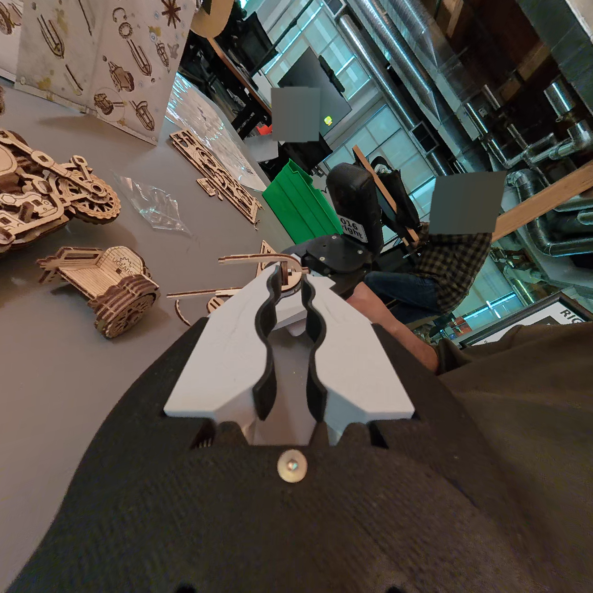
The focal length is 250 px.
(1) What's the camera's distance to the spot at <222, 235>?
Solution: 0.341 m
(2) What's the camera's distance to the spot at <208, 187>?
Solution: 0.382 m
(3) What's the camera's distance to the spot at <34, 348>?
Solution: 0.125 m
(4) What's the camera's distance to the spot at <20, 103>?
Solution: 0.197 m
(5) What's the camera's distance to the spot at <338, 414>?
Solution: 0.070 m
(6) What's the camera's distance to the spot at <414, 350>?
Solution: 0.392 m
